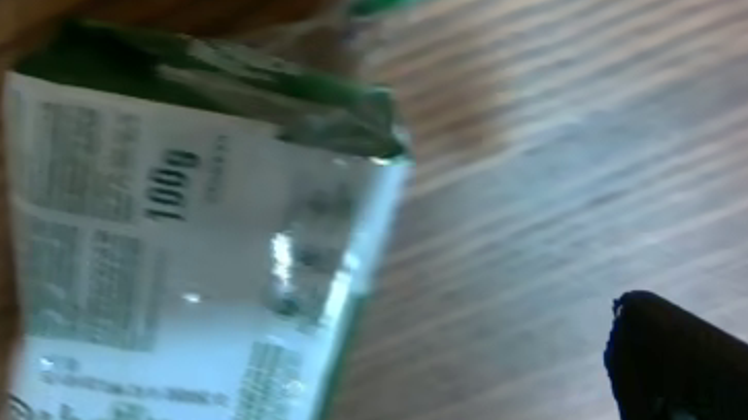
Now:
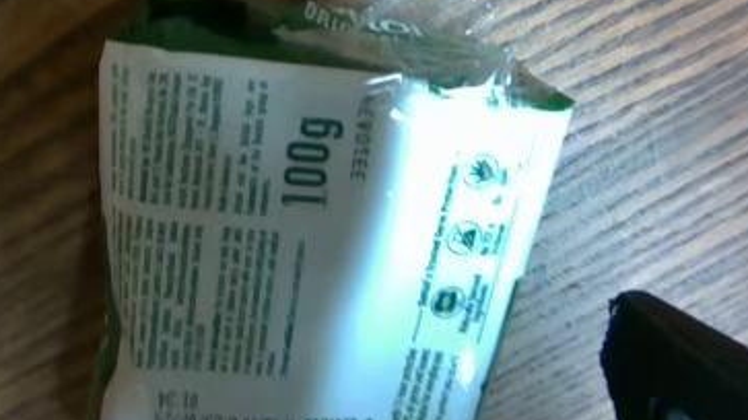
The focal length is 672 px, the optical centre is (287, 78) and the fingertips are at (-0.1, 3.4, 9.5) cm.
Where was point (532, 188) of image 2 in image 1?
[365, 222]
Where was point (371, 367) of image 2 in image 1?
[222, 353]
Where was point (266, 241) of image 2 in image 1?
[130, 244]
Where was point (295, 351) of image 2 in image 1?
[156, 334]
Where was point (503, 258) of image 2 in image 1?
[337, 276]
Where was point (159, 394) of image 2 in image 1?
[46, 357]
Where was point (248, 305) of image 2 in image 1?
[116, 294]
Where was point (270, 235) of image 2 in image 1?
[134, 241]
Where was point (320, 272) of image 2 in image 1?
[177, 274]
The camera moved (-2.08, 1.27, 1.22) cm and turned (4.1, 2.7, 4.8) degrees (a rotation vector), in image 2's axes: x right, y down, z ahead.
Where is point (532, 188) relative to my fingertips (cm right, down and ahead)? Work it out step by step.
Same point in image 1: (365, 222)
Lens distortion: small
Without the rotation = (365, 222) rotated by (-4.1, -2.7, -4.8) degrees = (348, 266)
Shift in x = 348 - 532 = -184 px
Pixels from centre = 348 - 287 = 61 px
Depth = (focal length * move right - pixels from centre * move ahead) / shift = (672 * (-2.08) - 61 * 1.22) / (-184) = (-1397.76 - 74.42) / (-184) = -1472.18 / (-184) = 8.0 cm
Right of the camera = (x - centre x) * depth / focal length = (532 - 287) * 8.0 / 672 = 2.9 cm
Down from the camera = (y - centre y) * depth / focal length = (188 - 78) * 8.0 / 672 = 1.3 cm
From the fingertips = (right, down, depth) - fingertips = (2.9, 1.3, 8.0) - (-0.1, 3.4, 9.5) = (3.0, -2.1, -1.5) cm
Between the fingers? no
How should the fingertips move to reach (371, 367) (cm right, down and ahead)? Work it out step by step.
Same point in image 1: (222, 353)
Lens distortion: small
Without the rotation = (222, 353) rotated by (-4.1, -2.7, -4.8) degrees = (213, 419)
Shift in x = 213 - 371 = -158 px
Pixels from centre = 213 - 287 = -74 px
Depth = (focal length * move right - pixels from centre * move ahead) / shift = (672 * (-2.08) - (-74) * 1.22) / (-158) = (-1397.76 - (-90.28)) / (-158) = -1307.48 / (-158) = 8.3 cm
Right of the camera = (x - centre x) * depth / focal length = (371 - 287) * 8.3 / 672 = 1.0 cm
Down from the camera = (y - centre y) * depth / focal length = (367 - 78) * 8.3 / 672 = 3.6 cm
From the fingertips = (right, down, depth) - fingertips = (1.0, 3.6, 8.3) - (-0.1, 3.4, 9.5) = (1.1, 0.2, -1.2) cm
Between the fingers? yes
